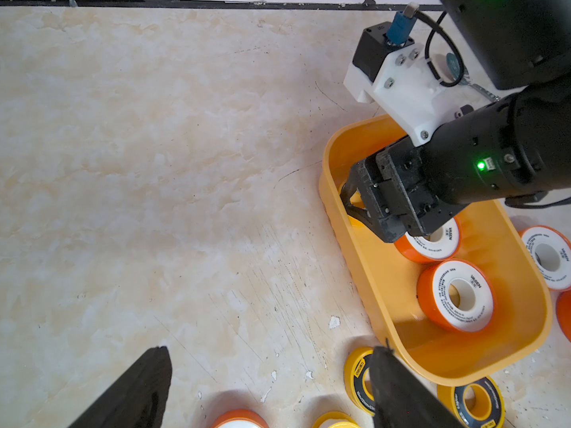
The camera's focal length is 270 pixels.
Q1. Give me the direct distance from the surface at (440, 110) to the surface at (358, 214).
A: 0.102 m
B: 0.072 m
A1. A: 0.102 m

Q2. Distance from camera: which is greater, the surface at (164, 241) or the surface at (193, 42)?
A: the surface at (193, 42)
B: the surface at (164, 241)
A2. A: the surface at (193, 42)

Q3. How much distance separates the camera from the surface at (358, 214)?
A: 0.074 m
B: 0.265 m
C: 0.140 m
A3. B: 0.265 m

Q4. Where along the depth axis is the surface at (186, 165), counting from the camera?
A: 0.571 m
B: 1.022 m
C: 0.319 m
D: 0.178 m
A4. C: 0.319 m

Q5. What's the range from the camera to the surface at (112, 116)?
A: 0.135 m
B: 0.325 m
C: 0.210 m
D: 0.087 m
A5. B: 0.325 m

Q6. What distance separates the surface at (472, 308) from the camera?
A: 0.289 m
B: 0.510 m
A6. A: 0.289 m

